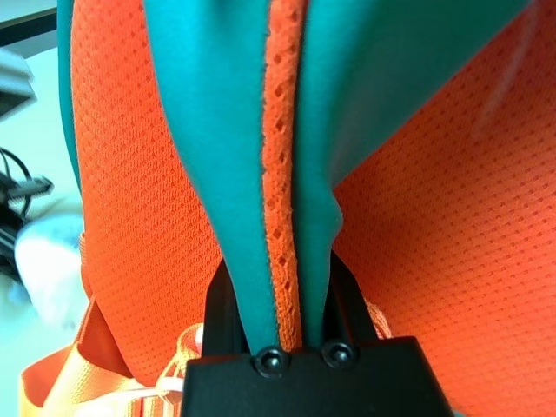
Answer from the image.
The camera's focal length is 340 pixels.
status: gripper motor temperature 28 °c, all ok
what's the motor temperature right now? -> 28 °c
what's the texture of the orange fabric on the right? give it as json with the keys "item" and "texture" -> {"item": "orange fabric", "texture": "mesh with small holes"}
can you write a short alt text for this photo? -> a black gripper pinches a fold of bright fabric in a close-up view.
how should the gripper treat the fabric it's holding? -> grip it firmly but pull gently
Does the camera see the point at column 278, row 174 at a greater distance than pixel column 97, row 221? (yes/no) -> No
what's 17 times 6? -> 102
